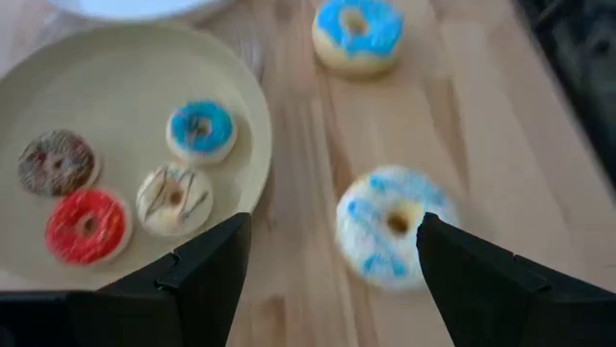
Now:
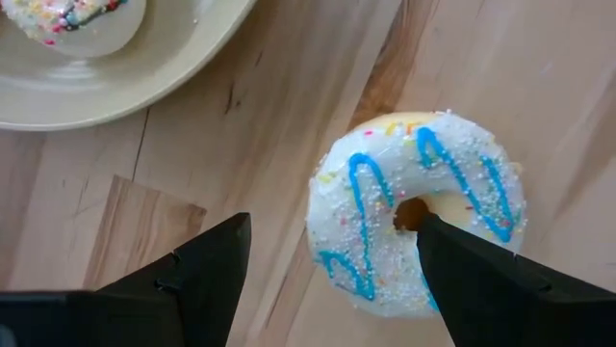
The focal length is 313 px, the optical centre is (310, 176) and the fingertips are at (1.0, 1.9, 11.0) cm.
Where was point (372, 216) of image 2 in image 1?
[374, 229]
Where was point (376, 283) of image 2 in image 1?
[401, 262]
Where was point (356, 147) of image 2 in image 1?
[347, 201]
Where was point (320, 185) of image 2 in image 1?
[341, 229]
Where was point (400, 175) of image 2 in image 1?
[374, 203]
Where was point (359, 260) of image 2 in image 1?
[384, 254]
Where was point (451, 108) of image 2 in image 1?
[379, 165]
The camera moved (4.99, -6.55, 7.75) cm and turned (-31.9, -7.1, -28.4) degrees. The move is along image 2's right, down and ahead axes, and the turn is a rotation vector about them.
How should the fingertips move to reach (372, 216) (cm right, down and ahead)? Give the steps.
In image 1: (374, 229)
Lens distortion: small
Corrected for the turn = (374, 229) rotated by (31.9, 7.1, 28.4) degrees = (427, 92)
Shift in y = 92 - 216 = -124 px
Pixels from centre = 92 - 176 = -84 px
Depth = (focal length * move down - pixels from centre * move ahead) / shift = (313 * (-6.55) - (-84) * 7.75) / (-124) = (-2050.15 - (-651)) / (-124) = -1399.15 / (-124) = 11.3 cm
Right of the camera = (x - centre x) * depth / focal length = (372 - 310) * 11.3 / 313 = 2.2 cm
Down from the camera = (y - centre y) * depth / focal length = (216 - 176) * 11.3 / 313 = 1.4 cm
From the fingertips = (right, down, depth) - fingertips = (2.2, 1.4, 11.3) - (1.0, 1.9, 11.0) = (1.2, -0.5, 0.3) cm
Between the fingers? yes
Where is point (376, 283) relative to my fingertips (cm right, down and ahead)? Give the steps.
In image 1: (401, 262)
Lens distortion: small
Corrected for the turn = (401, 262) rotated by (31.9, 7.1, 28.4) degrees = (431, 134)
Shift in y = 134 - 283 = -149 px
Pixels from centre = 134 - 176 = -42 px
Depth = (focal length * move down - pixels from centre * move ahead) / shift = (313 * (-6.55) - (-42) * 7.75) / (-149) = (-2050.15 - (-325.5)) / (-149) = -1724.65 / (-149) = 11.6 cm
Right of the camera = (x - centre x) * depth / focal length = (376 - 310) * 11.6 / 313 = 2.4 cm
Down from the camera = (y - centre y) * depth / focal length = (283 - 176) * 11.6 / 313 = 4.0 cm
From the fingertips = (right, down, depth) - fingertips = (2.4, 4.0, 11.6) - (1.0, 1.9, 11.0) = (1.4, 2.1, 0.6) cm
Between the fingers? no
